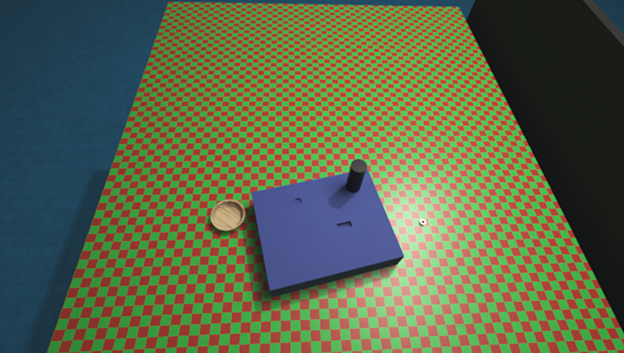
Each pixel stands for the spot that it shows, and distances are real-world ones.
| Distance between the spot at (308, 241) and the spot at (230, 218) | 6.1 inches |
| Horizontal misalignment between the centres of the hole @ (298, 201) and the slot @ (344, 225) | 3.5 inches |
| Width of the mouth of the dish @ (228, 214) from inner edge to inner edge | 2.1 inches |
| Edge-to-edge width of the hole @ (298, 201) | 0.5 inches |
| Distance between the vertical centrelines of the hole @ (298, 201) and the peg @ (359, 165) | 4.0 inches |
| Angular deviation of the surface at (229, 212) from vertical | 90° |
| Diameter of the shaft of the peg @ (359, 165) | 1.0 inches |
